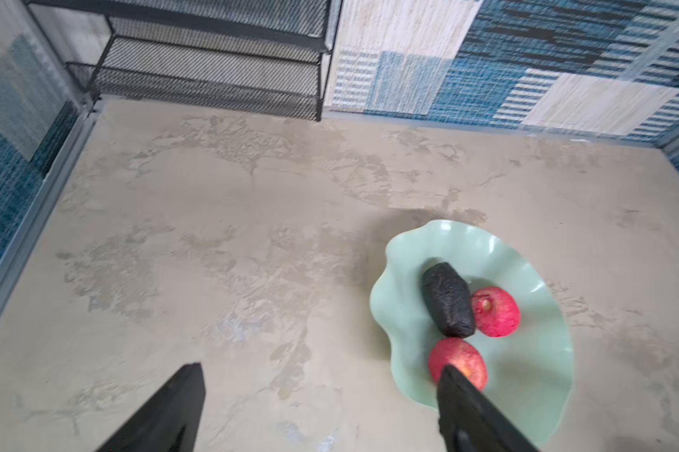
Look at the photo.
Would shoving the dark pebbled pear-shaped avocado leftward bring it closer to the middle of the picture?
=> yes
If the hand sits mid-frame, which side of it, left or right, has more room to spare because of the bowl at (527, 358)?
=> left
